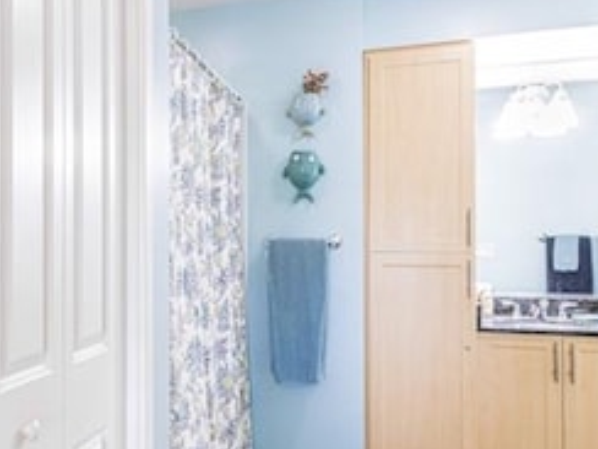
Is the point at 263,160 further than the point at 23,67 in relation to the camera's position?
Yes

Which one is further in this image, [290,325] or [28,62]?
[290,325]

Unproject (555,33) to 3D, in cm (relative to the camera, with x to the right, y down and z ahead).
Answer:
(118, -95, 377)

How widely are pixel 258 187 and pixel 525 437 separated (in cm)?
180

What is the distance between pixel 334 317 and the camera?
3677mm

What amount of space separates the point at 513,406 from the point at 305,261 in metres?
1.23

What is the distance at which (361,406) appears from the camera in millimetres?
3656

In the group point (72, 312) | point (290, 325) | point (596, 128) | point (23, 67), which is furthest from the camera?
point (596, 128)

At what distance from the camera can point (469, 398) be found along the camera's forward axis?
3666 mm

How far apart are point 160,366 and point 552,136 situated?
3.12 metres

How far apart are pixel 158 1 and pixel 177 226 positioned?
0.85 metres

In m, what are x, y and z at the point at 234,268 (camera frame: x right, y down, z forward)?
(-0.35, 0.22, 3.32)

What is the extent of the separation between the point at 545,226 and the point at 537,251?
148mm

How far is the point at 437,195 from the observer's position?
3667 millimetres

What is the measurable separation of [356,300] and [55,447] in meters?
2.53

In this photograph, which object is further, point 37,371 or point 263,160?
point 263,160

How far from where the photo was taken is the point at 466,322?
3.65m

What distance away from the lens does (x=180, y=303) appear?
2.43m

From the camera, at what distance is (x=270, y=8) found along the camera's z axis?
3745 millimetres

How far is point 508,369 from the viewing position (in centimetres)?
369

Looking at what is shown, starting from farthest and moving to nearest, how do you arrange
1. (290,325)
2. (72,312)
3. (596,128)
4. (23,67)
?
(596,128), (290,325), (72,312), (23,67)

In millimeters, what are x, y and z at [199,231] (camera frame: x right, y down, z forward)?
(-428, 32, 2734)

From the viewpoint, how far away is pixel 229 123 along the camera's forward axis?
333 centimetres
